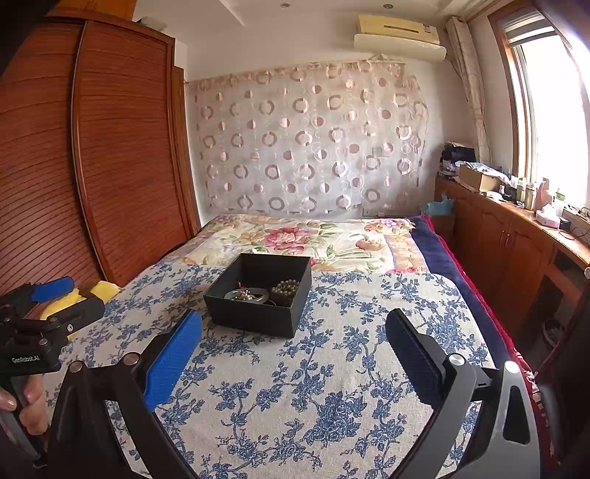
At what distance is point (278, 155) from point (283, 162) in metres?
0.080

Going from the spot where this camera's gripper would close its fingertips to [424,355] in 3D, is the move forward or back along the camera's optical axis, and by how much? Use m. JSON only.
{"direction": "back", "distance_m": 0.062}

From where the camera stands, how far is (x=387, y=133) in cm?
176.1

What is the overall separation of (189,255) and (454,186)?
2.007 m

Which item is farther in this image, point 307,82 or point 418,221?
point 307,82

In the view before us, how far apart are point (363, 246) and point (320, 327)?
905mm

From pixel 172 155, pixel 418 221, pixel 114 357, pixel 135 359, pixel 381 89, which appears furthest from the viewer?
pixel 381 89

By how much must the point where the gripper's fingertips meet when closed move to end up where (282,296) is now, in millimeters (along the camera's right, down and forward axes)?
(-19, 38, 214)

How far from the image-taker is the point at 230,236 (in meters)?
1.334

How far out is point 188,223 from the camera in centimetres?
142.5

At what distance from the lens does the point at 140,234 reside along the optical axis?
982 millimetres

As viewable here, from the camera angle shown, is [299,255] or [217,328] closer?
[217,328]

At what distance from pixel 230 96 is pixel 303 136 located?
859mm

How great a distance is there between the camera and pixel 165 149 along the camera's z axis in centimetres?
111.6

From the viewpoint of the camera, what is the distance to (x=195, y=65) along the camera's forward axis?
65.48 inches

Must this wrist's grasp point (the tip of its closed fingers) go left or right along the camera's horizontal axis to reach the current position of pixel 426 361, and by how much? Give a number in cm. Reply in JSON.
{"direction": "right", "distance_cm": 4.7}

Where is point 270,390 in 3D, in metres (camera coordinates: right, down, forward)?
(-0.026, 0.159, 0.219)

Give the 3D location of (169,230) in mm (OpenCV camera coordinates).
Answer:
(-754, -107, 1234)

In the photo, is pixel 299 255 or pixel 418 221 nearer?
pixel 299 255

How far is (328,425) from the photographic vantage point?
0.568ft

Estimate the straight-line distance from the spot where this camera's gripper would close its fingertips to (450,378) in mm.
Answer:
92

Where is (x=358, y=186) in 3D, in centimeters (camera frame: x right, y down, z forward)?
(61.9, -59.3, 205.0)

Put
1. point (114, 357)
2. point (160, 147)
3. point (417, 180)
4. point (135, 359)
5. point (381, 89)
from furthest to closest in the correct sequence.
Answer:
1. point (417, 180)
2. point (381, 89)
3. point (160, 147)
4. point (114, 357)
5. point (135, 359)

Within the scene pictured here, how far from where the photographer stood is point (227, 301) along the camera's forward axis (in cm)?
28.6

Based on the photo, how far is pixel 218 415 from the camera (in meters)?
0.186

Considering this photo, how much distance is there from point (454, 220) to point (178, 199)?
6.840ft

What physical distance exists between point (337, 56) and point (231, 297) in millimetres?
2251
